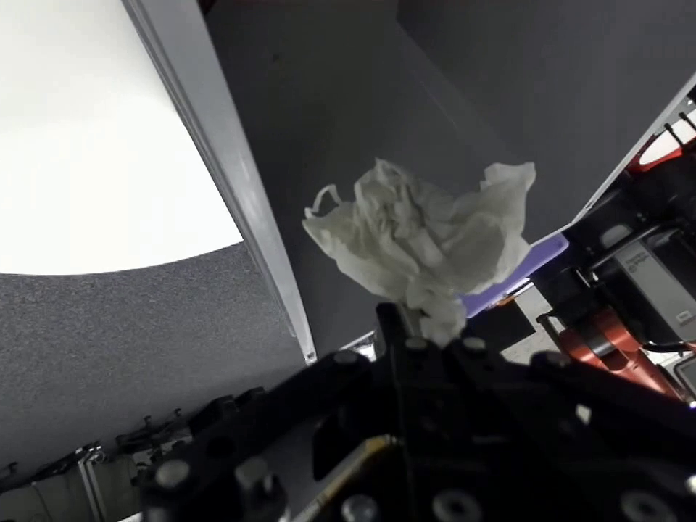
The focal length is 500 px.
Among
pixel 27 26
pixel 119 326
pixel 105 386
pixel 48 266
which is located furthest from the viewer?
pixel 105 386

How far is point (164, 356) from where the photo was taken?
3.414 meters

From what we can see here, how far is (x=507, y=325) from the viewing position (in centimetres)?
292.7

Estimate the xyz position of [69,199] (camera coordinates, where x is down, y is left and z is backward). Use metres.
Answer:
(-0.097, 0.437, -0.753)

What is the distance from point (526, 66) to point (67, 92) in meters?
0.562

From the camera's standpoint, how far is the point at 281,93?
0.751 metres

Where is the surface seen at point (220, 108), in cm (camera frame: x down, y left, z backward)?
(-5.7, 4.7, -18.1)

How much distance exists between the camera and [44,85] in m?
0.586

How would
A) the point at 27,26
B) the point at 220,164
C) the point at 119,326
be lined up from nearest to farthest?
the point at 220,164
the point at 27,26
the point at 119,326

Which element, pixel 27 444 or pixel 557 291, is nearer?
pixel 557 291

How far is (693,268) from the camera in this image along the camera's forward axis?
5.403 ft

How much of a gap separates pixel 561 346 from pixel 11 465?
13.081ft

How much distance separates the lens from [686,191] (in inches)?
64.74

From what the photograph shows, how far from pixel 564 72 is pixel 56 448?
4545mm

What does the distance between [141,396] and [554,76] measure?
12.978ft

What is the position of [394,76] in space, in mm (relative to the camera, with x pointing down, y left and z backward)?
(-280, -69, -757)

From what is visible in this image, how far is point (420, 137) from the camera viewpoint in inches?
28.14

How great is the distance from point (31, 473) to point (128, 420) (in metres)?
0.909

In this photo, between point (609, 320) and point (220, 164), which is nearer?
point (220, 164)

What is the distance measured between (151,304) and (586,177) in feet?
8.413

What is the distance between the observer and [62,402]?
3188mm

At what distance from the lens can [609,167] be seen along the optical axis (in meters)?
0.548

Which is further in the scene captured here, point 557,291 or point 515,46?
point 557,291
